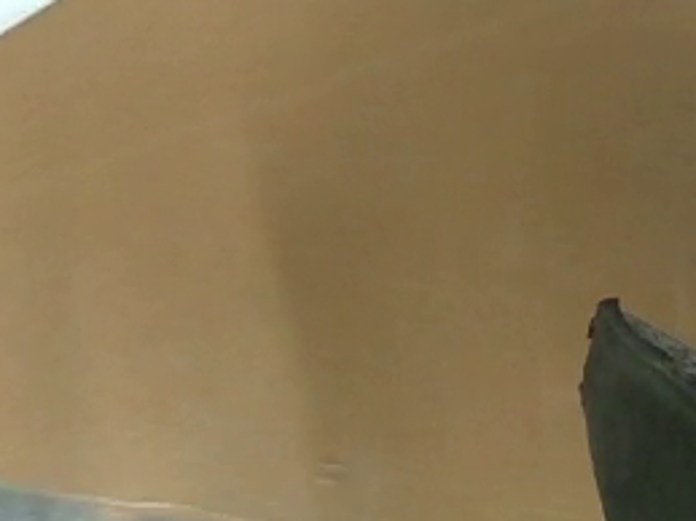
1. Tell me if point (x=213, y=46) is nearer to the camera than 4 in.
Nope
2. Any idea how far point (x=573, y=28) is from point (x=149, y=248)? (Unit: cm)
9.0 cm
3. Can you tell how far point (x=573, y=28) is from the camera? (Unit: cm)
21.1 cm
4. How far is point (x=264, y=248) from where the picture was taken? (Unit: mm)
221 mm
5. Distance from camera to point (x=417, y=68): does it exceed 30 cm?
Nope
